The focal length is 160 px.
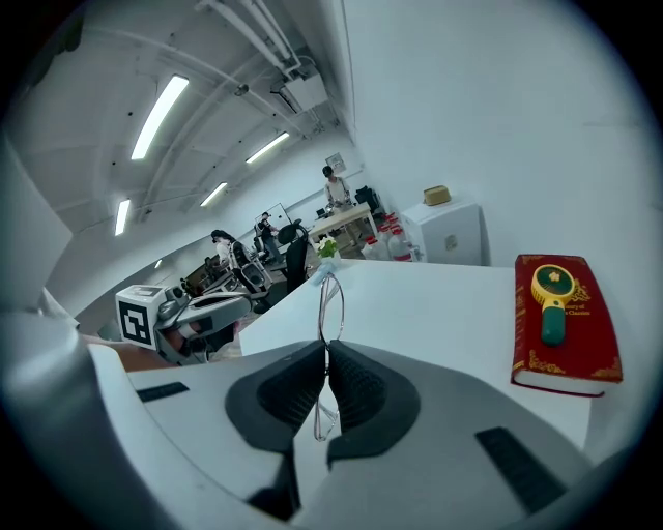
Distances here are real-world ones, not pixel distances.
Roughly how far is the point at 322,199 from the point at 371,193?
4.984 ft

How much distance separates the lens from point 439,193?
1.806 feet

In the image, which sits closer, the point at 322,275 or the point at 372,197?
the point at 322,275

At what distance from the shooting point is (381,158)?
184.3 centimetres

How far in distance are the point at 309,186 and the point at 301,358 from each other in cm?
525.7

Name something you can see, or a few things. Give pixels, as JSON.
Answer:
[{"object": "glasses", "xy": [329, 310]}]

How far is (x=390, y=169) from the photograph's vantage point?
170.1cm

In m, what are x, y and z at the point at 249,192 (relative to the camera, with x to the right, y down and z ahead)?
(-2.779, -2.519, 4.924)

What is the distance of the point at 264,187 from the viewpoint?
4.834 metres

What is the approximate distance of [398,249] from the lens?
1.627 meters

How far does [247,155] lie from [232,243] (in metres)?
3.186

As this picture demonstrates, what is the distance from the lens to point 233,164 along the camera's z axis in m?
3.847

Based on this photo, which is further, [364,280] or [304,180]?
[304,180]

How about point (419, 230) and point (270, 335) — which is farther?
point (419, 230)

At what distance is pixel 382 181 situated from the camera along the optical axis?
249.5cm

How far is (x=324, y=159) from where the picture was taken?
4.293m

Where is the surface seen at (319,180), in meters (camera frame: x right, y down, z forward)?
(-0.271, -2.584, 4.564)

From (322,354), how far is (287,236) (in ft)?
4.150
